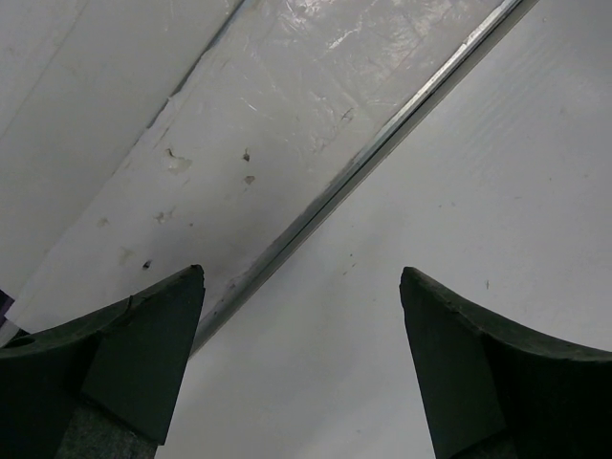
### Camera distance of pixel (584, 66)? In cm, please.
19.4 centimeters

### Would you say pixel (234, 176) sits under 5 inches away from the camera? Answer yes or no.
no

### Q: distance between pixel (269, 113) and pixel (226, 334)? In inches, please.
5.5 inches

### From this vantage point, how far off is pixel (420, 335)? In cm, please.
11.9 centimeters

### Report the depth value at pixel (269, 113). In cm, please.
19.0 centimeters

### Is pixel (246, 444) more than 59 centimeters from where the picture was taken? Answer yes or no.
no

